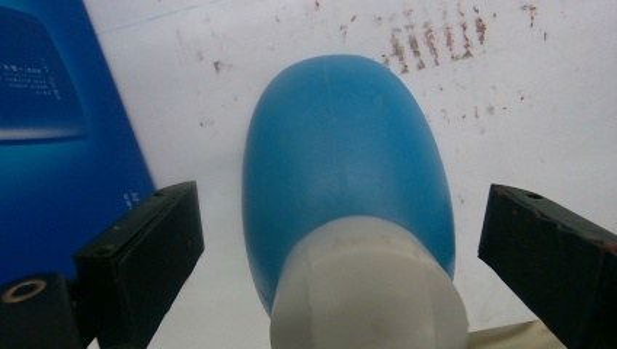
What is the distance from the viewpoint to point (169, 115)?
0.749 ft

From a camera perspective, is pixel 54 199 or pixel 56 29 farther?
pixel 56 29

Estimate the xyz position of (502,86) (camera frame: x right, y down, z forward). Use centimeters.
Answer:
(13.9, -6.4, 22.5)

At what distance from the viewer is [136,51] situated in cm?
21.8

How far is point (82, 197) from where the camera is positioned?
17.4 centimetres

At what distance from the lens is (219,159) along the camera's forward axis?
0.237 m

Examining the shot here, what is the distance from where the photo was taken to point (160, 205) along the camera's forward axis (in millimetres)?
82

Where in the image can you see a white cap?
[370, 291]

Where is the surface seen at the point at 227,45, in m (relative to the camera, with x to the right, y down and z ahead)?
(-0.056, -0.090, 0.218)

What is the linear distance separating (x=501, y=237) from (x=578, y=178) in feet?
0.708

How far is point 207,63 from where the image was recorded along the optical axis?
220 millimetres

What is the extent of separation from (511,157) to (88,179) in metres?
0.287

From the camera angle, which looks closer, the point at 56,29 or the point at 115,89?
the point at 56,29

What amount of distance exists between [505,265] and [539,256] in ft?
0.044

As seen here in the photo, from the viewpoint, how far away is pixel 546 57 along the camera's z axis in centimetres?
22.0

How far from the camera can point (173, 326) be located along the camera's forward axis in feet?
0.891

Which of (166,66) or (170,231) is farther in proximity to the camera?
(166,66)

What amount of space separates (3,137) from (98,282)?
0.438 ft
